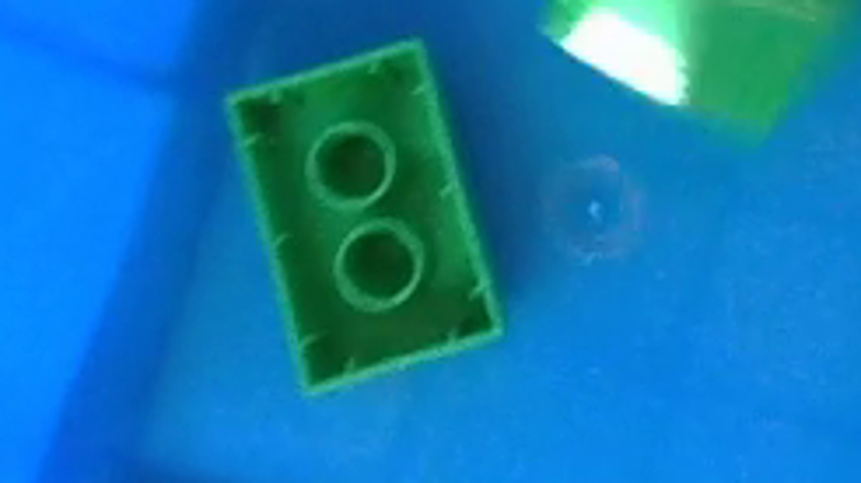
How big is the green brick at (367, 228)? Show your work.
Real size ≈ 4.8 cm
Edge pixels: (320, 66), (406, 362)
Size in the image = √((406 - 320)² + (362 - 66)²) = 308 px
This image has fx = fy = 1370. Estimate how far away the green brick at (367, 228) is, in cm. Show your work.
Distance from the camera = focal length · real size / size in the image = 1370 · 4.8 / 308 = 21.4 cm
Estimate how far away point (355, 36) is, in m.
0.235
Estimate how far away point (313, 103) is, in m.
0.213
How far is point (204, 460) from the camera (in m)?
0.226
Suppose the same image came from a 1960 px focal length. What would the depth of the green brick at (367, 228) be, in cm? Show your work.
Distance from the camera = focal length · real size / size in the image = 1960 · 4.8 / 308 = 30.5 cm
